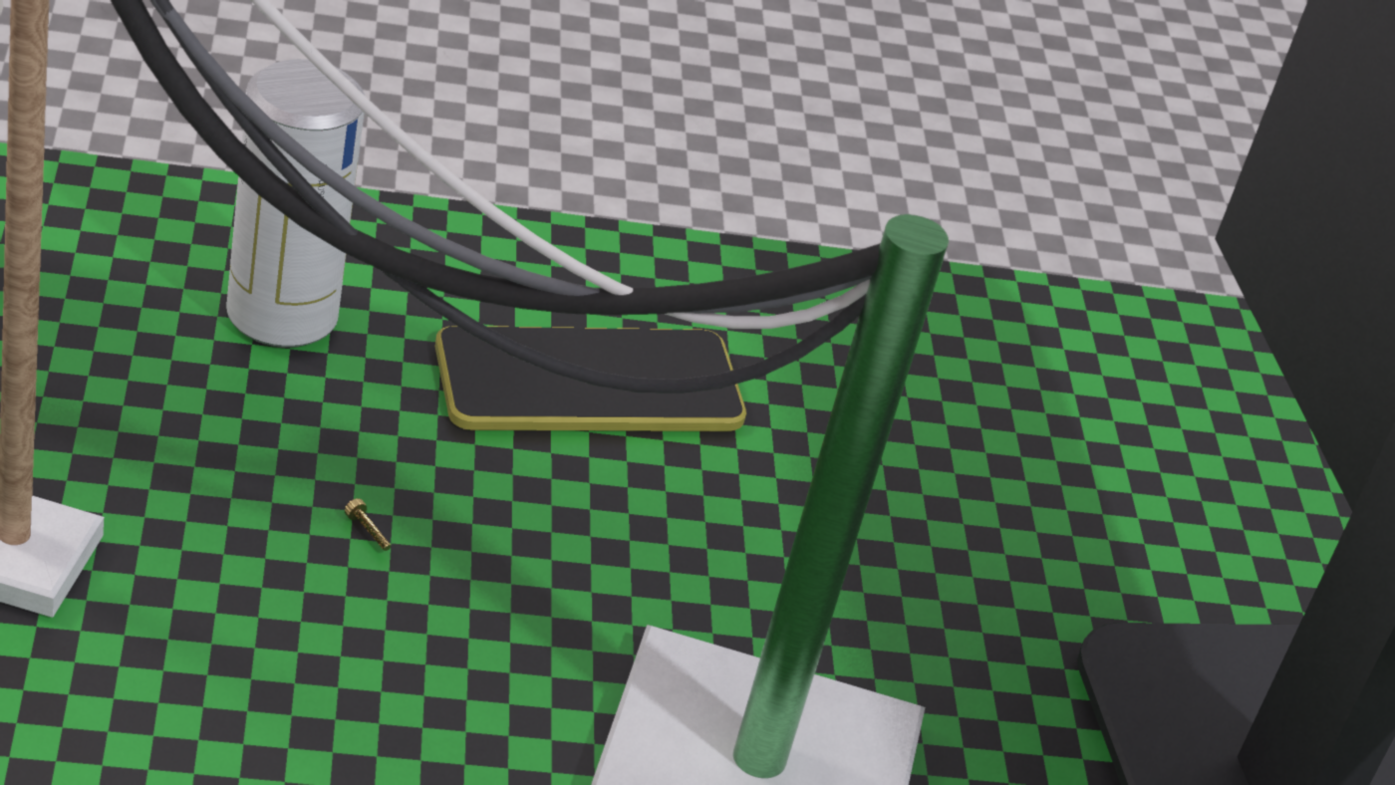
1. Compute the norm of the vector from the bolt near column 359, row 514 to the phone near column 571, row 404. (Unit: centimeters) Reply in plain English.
The bolt near column 359, row 514 and the phone near column 571, row 404 sit about 13.0 cm from each other.
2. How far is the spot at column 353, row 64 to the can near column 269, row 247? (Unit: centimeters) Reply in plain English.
Taking depth into account, the spot at column 353, row 64 and the can near column 269, row 247 are 160.2 cm apart.
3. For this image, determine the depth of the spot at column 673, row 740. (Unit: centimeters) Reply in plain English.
In this image, the depth of the spot at column 673, row 740 is roughly 108.3 cm.
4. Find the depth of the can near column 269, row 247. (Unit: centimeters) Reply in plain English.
The can near column 269, row 247 is at a depth of 120.7 cm.
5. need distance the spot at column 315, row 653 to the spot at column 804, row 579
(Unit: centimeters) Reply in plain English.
Measured in 3D, the distance from the spot at column 315, row 653 to the spot at column 804, row 579 is 22.7 cm.
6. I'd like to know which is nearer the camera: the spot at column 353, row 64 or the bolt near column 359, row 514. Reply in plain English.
Of the bolt near column 359, row 514 and the spot at column 353, row 64, the one nearer the lens is the bolt near column 359, row 514.
